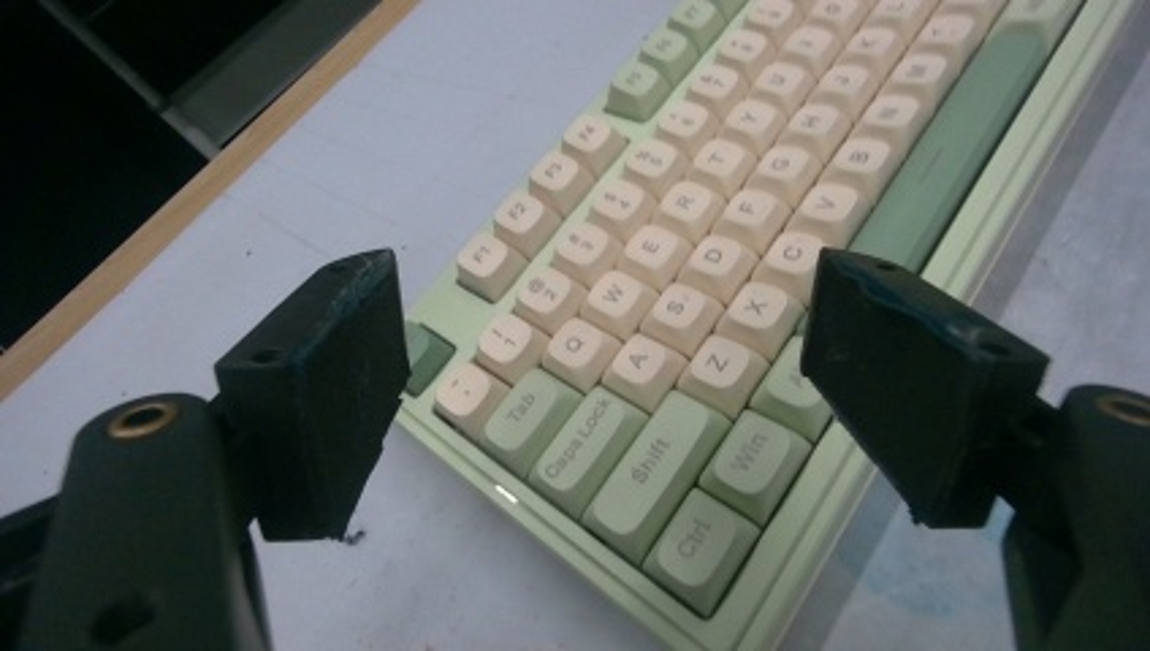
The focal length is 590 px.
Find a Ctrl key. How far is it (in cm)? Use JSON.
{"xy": [709, 535], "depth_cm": 12.9}
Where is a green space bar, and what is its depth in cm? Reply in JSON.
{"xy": [912, 212], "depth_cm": 15.4}
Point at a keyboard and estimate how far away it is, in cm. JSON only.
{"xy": [804, 126], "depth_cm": 18.0}
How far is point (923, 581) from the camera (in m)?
0.135
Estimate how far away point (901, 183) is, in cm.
16.0
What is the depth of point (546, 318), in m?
0.172
